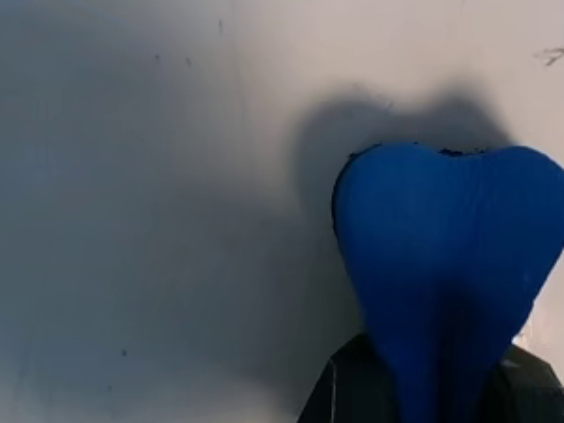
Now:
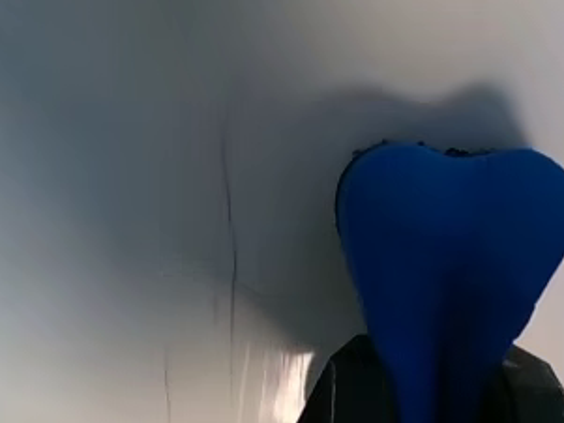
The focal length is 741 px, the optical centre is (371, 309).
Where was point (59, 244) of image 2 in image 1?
out of view
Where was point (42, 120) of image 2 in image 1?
out of view
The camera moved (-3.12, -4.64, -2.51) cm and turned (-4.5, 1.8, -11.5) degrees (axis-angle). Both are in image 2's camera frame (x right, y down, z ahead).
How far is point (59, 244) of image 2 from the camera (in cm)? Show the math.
Same point in image 1: out of view, so can't triangulate
Estimated depth ≈ 11.7 cm
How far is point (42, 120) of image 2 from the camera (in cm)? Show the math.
Same point in image 1: out of view, so can't triangulate
Estimated depth ≈ 10.8 cm
